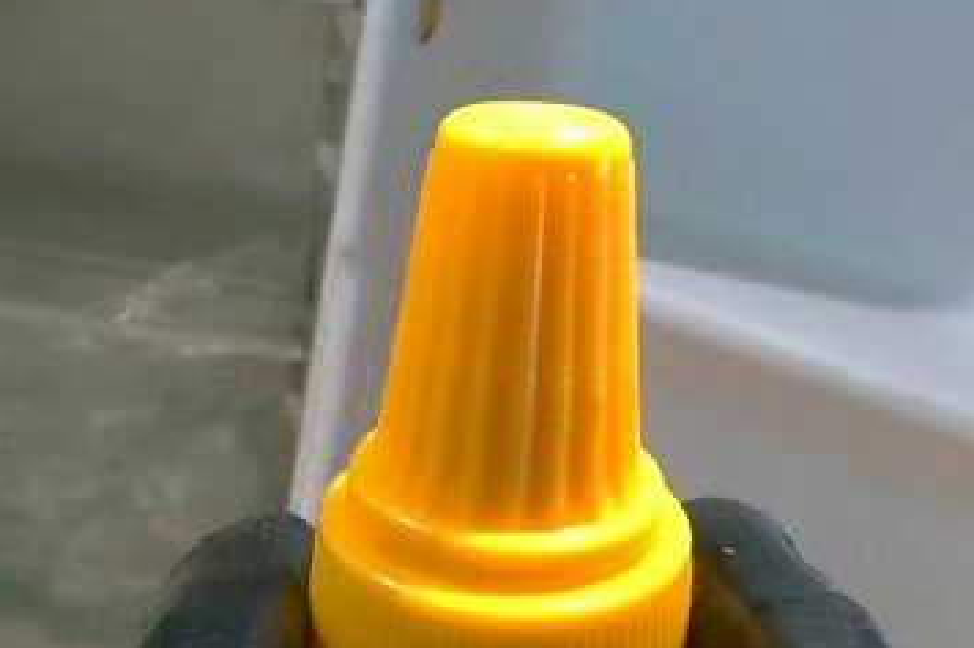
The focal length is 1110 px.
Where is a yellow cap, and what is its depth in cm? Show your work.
Location: (504, 537)
Endpoints: (335, 483), (663, 483)
Size in pixels = 663 − 335 = 328 px
True size ≈ 2.3 cm
Depth = focal length × true size / size in pixels = 1110 × 2.3 / 328 = 7.8 cm
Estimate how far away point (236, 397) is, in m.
0.601
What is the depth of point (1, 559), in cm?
65.3
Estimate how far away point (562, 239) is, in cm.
6.7
